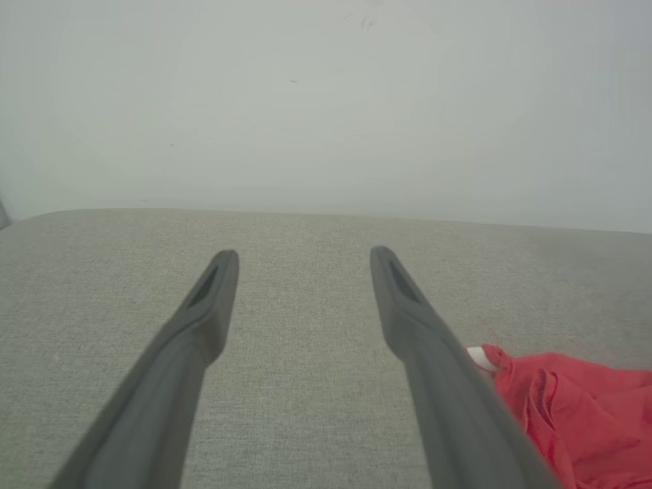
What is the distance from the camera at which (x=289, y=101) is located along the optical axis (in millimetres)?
554

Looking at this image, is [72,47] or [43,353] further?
[72,47]

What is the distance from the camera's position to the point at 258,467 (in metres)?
0.200

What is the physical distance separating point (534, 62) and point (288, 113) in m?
0.421

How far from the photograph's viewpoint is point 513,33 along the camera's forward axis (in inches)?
20.37

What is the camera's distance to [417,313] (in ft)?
0.255

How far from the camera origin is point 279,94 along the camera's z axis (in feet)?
1.795

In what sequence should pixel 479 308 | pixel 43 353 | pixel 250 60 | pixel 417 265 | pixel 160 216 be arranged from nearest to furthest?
pixel 43 353 → pixel 479 308 → pixel 417 265 → pixel 160 216 → pixel 250 60

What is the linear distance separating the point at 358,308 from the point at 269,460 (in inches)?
5.85

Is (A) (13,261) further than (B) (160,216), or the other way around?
(B) (160,216)

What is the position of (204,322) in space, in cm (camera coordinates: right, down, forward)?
(-2.7, 1.8, 7.5)

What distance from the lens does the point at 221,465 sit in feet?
0.652

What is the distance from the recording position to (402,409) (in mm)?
238

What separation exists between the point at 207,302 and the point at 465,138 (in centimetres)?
63.3

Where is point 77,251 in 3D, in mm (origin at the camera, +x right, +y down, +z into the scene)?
(-275, 8, 361)

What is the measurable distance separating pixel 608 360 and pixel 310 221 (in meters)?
0.349

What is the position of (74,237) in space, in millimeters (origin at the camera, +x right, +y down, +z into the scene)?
(-301, -8, 388)

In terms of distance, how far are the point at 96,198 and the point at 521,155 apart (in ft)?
2.697

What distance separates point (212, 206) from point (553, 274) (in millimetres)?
565

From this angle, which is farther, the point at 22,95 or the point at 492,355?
the point at 22,95

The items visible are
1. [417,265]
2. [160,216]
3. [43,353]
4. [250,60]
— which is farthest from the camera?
[250,60]

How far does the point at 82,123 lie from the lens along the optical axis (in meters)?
0.551

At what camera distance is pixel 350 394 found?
243 millimetres
